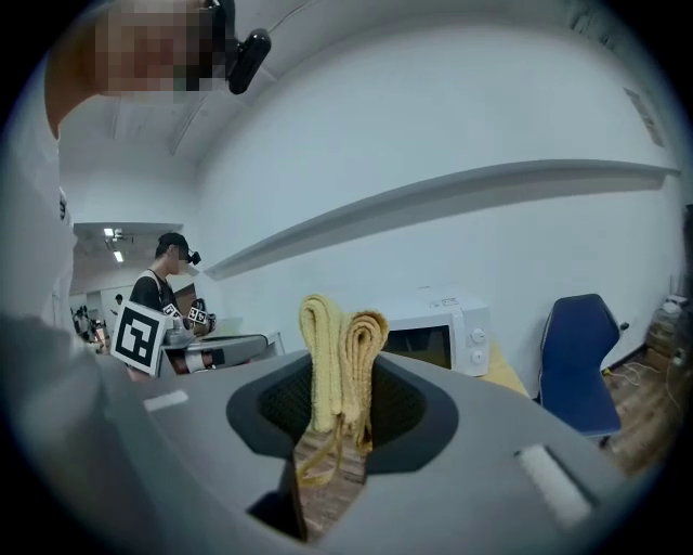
In the real scene, the spot at x=336, y=357 and the spot at x=283, y=320 are separated by 1.41 m, point to point.
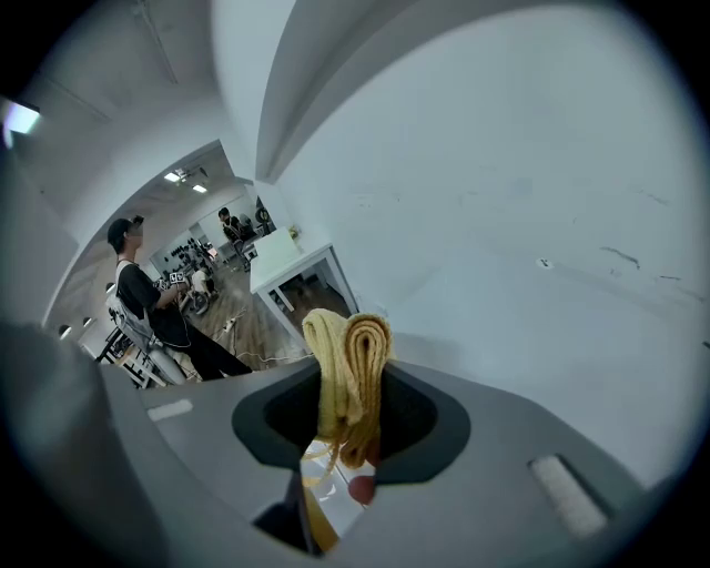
In the real scene, the spot at x=469, y=171 and the spot at x=381, y=180 are separated by 0.26 m, point to point.
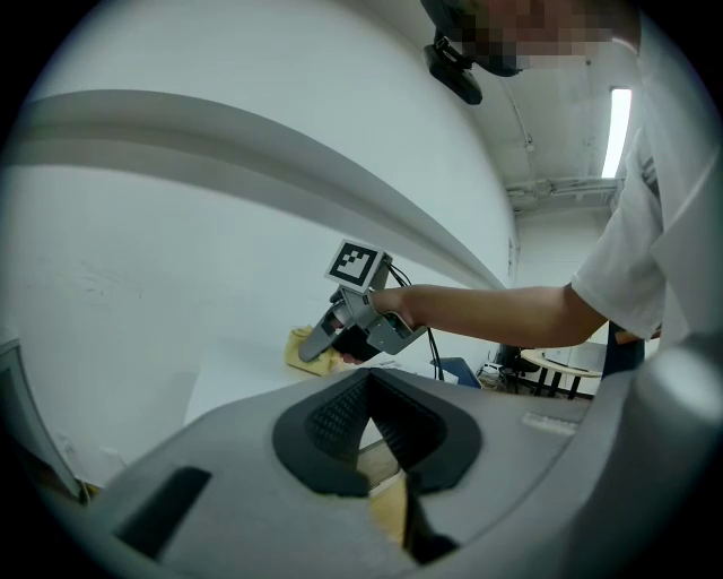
In the real scene, the spot at x=384, y=213 and the spot at x=379, y=253 are separated by 0.59 m, point to point.
